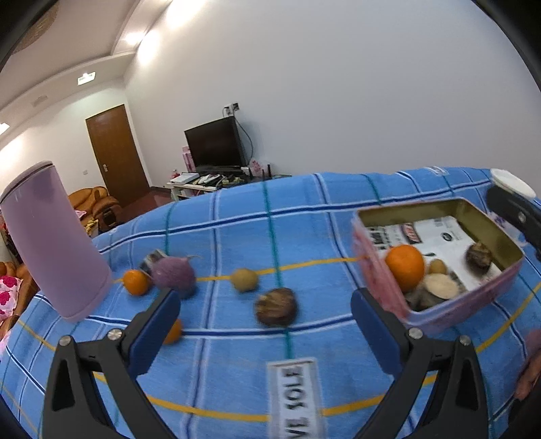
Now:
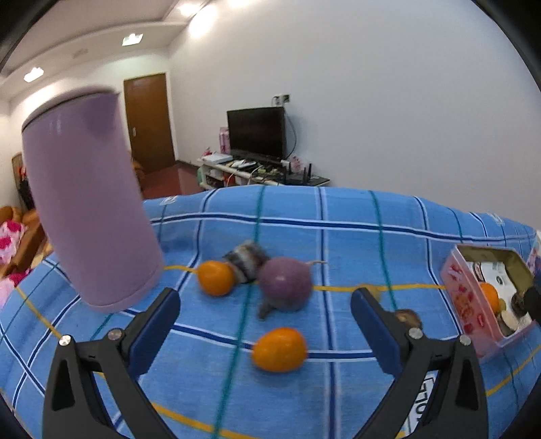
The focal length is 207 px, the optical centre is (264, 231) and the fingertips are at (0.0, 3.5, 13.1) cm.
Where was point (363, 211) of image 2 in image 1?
[252, 202]
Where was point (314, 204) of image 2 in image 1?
[208, 208]
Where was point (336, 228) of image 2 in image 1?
[226, 224]
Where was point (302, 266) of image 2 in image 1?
[180, 261]
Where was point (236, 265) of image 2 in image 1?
[146, 270]
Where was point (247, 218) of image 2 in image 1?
[159, 232]
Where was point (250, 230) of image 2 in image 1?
[162, 241]
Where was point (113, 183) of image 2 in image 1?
[61, 228]
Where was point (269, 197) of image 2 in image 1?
[175, 210]
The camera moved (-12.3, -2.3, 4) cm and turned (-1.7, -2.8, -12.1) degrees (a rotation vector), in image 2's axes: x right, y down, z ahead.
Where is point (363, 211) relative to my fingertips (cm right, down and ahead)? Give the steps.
In image 1: (252, 202)
Lens distortion: too large to triangulate
Depth ≈ 24.6 cm
Right of the camera ≈ 12.9 cm
Down from the camera ≈ -2.6 cm
From the fingertips = (right, down, depth) - fingertips = (12.9, -2.6, 24.6) - (0.0, 3.5, 13.1) = (12.9, -6.1, 11.5) cm
Would the fingertips close on that exact spot? no
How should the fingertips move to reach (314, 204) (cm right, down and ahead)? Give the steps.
In image 1: (208, 208)
Lens distortion: small
Corrected for the turn = (208, 208) rotated by (1.7, 2.8, 12.1) degrees = (225, 192)
Shift in x = 225 - 314 = -89 px
Pixels from centre = 225 - 264 = -39 px
Depth = (focal length · move right - pixels from centre · move ahead) / shift = (207 · (-12.3) - (-39) · 4) / (-89) = (-2546.1 - (-156)) / (-89) = -2390.1 / (-89) = 26.9 cm
Right of the camera = (x - centre x) · depth / focal length = (314 - 264) · 26.9 / 207 = 6.5 cm
Down from the camera = (y - centre y) · depth / focal length = (204 - 231) · 26.9 / 207 = -3.5 cm
From the fingertips = (right, down, depth) - fingertips = (6.5, -3.5, 26.9) - (0.0, 3.5, 13.1) = (6.5, -7.0, 13.8) cm
Would the fingertips close on that exact spot? no
